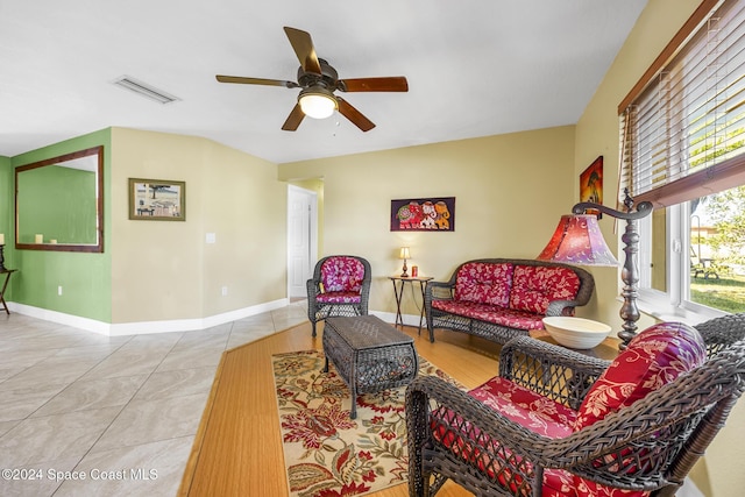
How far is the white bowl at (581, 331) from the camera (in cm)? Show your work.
Edge pixels: (542, 323), (611, 332)
True size: about 34.3 cm
Size in the image = sqrt((611 - 542)^2 + (332 - 323)^2) = 70 px
Focal length: about 300 px
Distance from the camera = focal length * true size / size in the image = 300 * 34.3 / 70 = 147.0 cm
